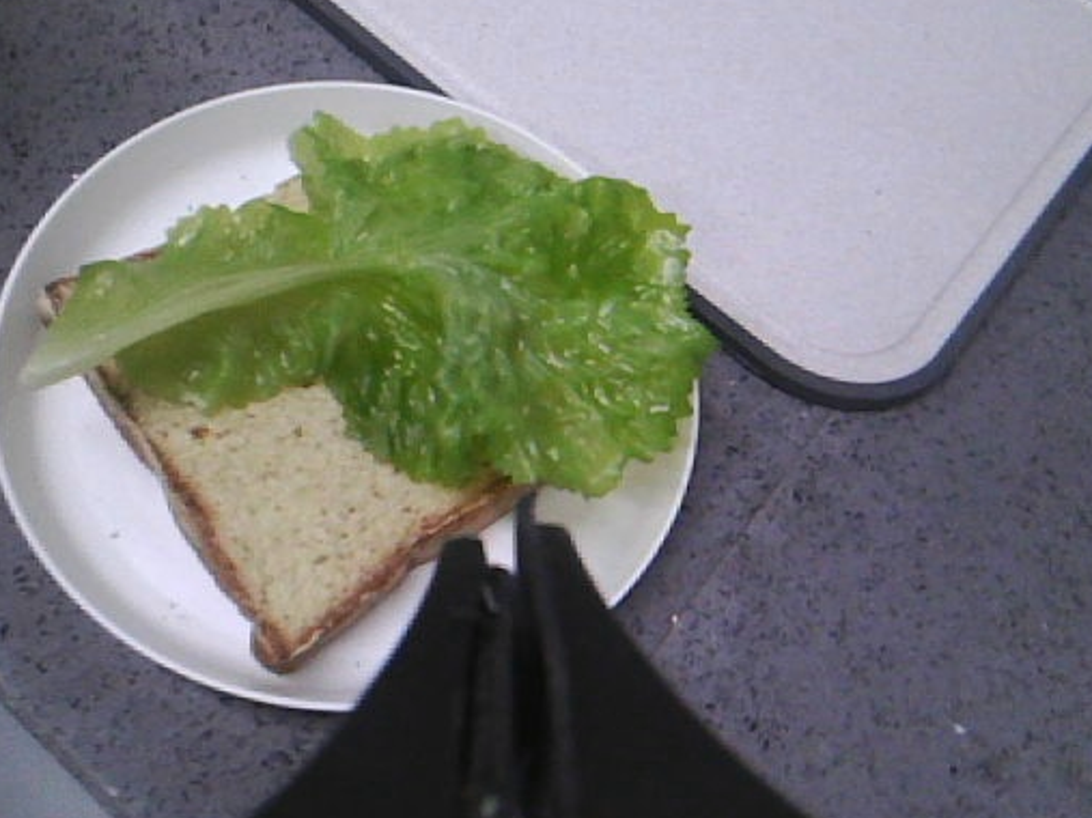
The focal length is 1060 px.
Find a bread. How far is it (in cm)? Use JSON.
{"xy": [306, 528], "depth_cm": 25.3}
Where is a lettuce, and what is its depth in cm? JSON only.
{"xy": [483, 302], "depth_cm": 26.0}
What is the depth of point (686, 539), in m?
0.294
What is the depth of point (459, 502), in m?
0.262
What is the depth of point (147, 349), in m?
0.262
